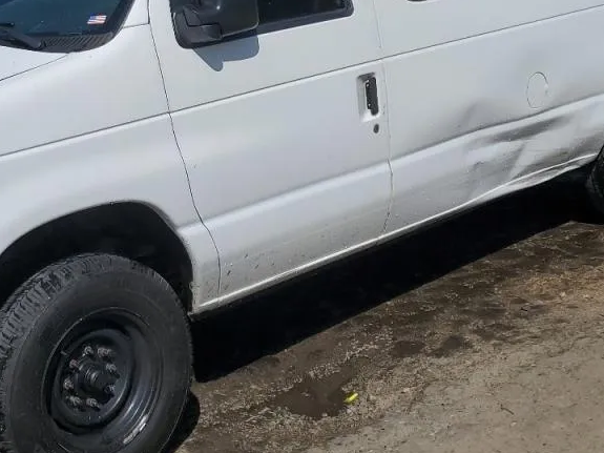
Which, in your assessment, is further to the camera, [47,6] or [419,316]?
[419,316]

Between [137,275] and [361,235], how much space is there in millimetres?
1208

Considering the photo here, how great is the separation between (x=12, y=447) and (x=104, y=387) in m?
0.42

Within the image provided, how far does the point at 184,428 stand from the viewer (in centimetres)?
433

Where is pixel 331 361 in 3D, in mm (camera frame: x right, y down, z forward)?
(123, 590, 4931)

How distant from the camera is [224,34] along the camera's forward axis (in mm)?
3776

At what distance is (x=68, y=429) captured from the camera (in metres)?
3.65

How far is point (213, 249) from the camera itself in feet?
12.9

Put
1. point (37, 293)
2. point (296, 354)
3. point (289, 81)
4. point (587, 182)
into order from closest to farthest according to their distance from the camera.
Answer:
point (37, 293)
point (289, 81)
point (296, 354)
point (587, 182)

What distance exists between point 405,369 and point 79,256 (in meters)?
1.76

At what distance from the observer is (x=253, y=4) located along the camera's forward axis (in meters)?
3.78

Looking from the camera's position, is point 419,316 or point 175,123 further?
point 419,316

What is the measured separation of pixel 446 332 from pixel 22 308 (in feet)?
7.80

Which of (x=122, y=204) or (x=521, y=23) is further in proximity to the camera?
(x=521, y=23)

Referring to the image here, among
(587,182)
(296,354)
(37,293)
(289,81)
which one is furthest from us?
(587,182)

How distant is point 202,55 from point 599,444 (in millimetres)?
1962

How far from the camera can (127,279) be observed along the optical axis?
11.9 feet

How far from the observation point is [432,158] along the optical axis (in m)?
4.77

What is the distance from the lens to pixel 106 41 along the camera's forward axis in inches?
141

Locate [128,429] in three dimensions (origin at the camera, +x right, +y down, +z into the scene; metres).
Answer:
(-0.60, 0.70, 3.80)

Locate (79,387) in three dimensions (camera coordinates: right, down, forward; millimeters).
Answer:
(-747, 538, 3646)

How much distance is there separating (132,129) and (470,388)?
1.83 metres

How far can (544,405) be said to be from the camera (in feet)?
14.3
